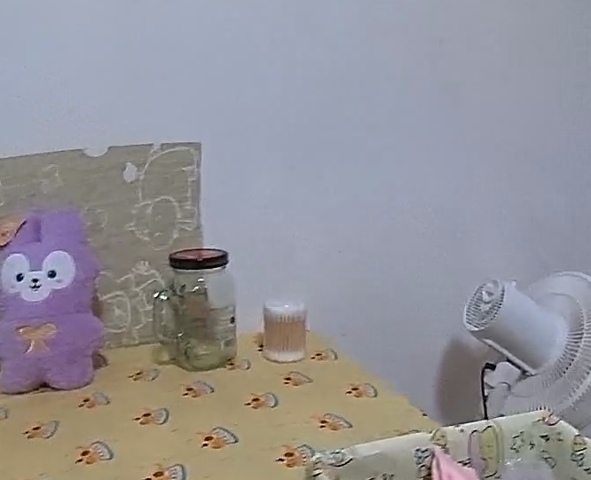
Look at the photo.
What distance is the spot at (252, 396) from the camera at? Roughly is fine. ~23 inches.
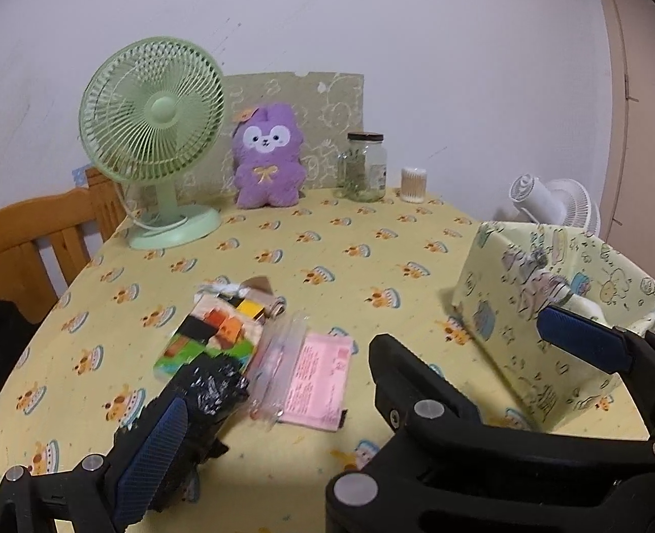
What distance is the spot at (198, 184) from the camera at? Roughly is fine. ~25 inches.
